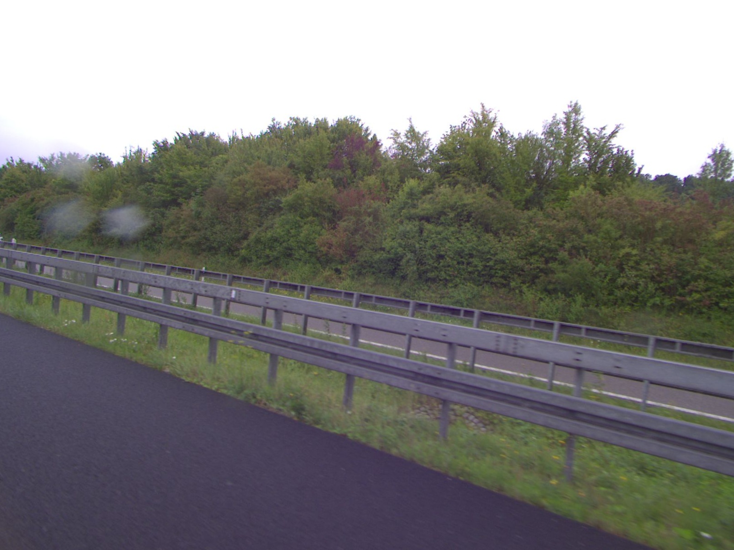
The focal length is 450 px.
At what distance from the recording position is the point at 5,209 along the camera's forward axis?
187 ft

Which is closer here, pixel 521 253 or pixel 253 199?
pixel 521 253

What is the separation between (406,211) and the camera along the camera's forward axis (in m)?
25.5

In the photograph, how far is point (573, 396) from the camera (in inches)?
272

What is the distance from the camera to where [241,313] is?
12.4 meters

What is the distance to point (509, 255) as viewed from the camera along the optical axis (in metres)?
21.4

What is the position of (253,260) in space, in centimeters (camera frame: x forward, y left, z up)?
(3193, 782, 94)

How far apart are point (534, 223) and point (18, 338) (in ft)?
67.2

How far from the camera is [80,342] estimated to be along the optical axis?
7.61 meters

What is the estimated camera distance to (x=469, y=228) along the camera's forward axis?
25042 millimetres

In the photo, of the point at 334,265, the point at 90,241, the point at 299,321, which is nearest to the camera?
the point at 299,321

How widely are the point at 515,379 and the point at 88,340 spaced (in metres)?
7.14

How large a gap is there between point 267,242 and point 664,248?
22529 millimetres

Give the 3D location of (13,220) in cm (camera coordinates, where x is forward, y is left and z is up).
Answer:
(5613, 4118, 615)

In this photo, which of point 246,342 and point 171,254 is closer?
point 246,342

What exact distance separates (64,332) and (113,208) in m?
40.6

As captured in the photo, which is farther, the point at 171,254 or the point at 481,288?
the point at 171,254

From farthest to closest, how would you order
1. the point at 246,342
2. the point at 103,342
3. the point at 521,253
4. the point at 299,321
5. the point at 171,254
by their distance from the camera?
1. the point at 171,254
2. the point at 521,253
3. the point at 299,321
4. the point at 103,342
5. the point at 246,342

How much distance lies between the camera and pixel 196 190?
38810 mm

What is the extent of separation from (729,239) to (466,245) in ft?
36.4

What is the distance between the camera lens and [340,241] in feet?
88.8

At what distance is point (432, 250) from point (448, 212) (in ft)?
6.76

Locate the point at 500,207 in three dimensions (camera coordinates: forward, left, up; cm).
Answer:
(2306, -692, 333)
